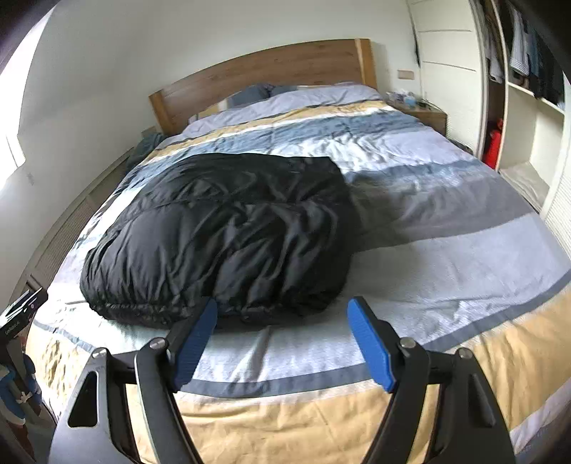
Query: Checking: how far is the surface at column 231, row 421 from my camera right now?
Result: 20.4 centimeters
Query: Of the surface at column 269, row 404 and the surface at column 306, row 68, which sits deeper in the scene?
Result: the surface at column 306, row 68
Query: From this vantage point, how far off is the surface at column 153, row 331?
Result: 31.9 centimeters
